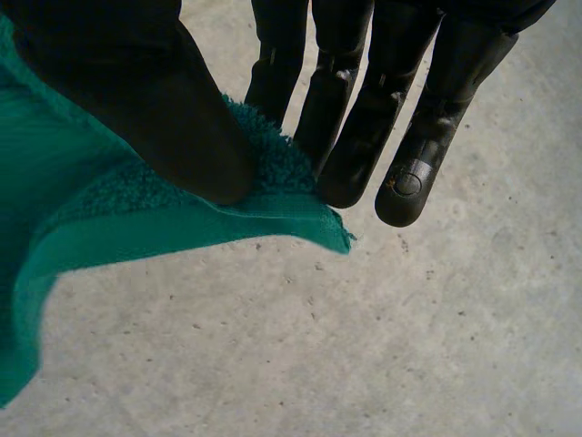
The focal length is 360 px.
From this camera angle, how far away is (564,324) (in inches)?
30.22

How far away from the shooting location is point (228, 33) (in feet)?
1.998

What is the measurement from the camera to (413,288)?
65.6 centimetres

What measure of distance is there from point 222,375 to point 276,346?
0.092 m

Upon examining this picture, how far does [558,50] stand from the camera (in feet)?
2.785

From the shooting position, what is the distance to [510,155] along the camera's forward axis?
771 millimetres

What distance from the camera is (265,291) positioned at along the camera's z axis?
566 millimetres

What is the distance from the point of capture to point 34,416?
0.459 metres

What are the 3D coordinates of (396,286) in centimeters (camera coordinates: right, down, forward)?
(19.5, 12.7, 64.5)

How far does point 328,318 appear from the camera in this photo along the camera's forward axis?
59.6cm

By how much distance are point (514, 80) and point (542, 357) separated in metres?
0.602

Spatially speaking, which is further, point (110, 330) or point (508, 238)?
point (508, 238)

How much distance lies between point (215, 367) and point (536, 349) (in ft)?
2.168

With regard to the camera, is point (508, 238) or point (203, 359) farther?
point (508, 238)

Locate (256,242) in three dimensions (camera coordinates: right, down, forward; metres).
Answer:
(-0.049, 0.043, 0.572)

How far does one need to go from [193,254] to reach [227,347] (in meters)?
0.149

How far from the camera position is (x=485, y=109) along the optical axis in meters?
0.761

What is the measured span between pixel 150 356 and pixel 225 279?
0.149 m

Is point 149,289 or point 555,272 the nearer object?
point 149,289

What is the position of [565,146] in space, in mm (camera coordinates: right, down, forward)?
(645, -161, 824)

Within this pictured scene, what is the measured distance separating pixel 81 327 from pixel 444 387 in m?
0.617
